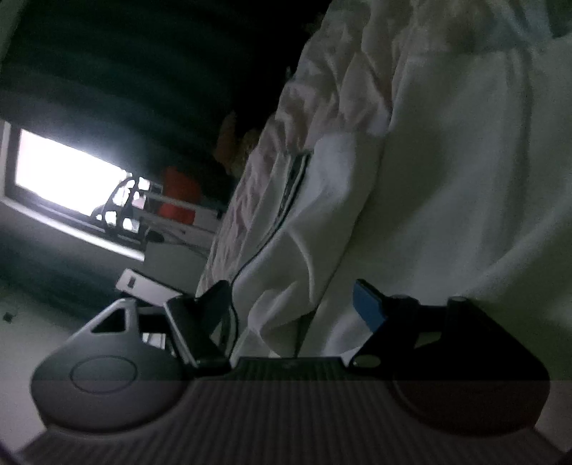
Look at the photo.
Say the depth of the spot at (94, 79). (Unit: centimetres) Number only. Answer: 107.7
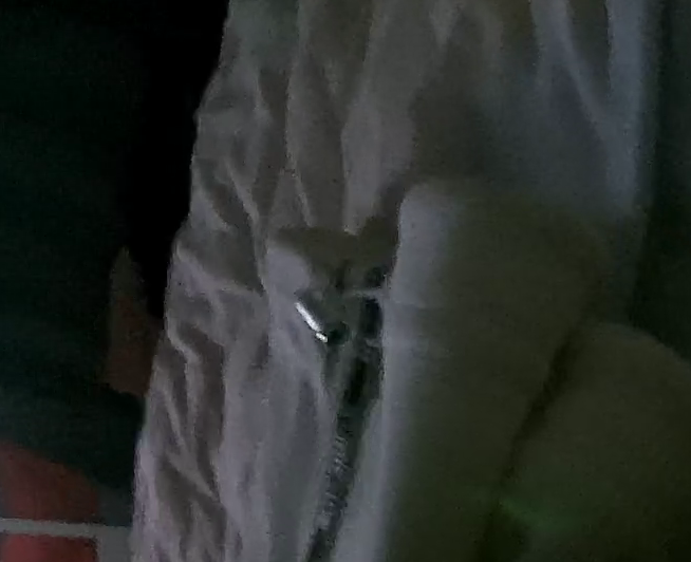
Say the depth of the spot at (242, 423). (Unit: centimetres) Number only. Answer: 38.2
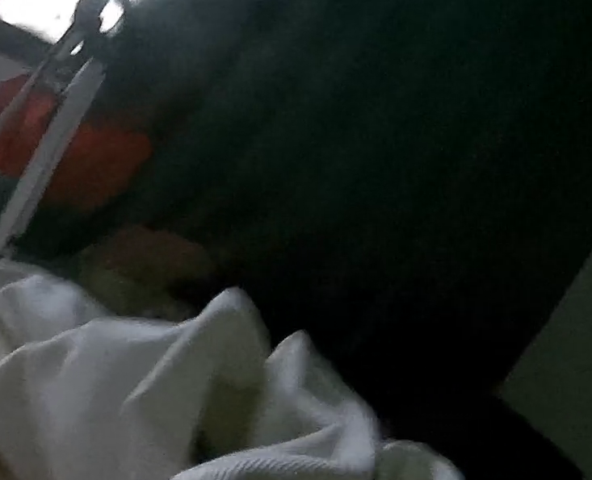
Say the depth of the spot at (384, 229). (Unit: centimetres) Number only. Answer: 195.5
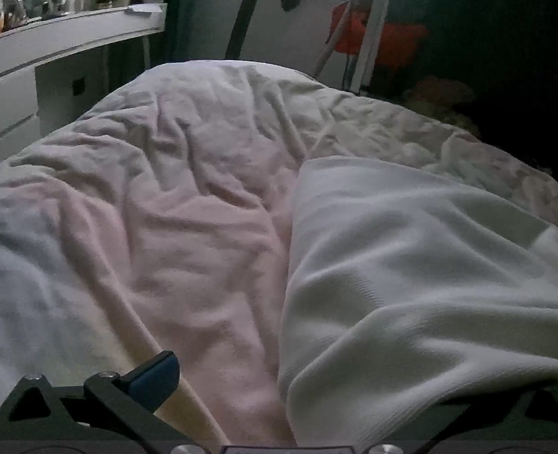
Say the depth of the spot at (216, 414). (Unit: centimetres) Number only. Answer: 14.9
